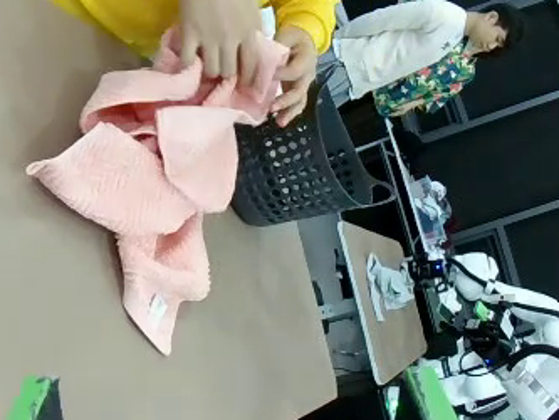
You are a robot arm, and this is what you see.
Q: Which is closer: the point at (333, 385), the point at (140, 353)?
A: The point at (140, 353).
Q: What's the depth of the point at (36, 407) in this frame?
A: 13.2 centimeters.
Q: Guess how far the point at (422, 351) is from the lens.
A: 284.7 centimeters.
Q: I'm wondering how far the point at (140, 353) is from the point at (539, 96).
A: 442.4 centimeters.
Q: From this vantage point, how far off is the point at (539, 96)?
A: 437.4 centimeters.
Q: As seen in the photo, which lies farther from the camera: the point at (10, 215) or the point at (187, 200)?
A: The point at (187, 200).
Q: Measure how far the point at (422, 351) and the point at (10, 215) are from each other.
A: 258.9 centimeters.
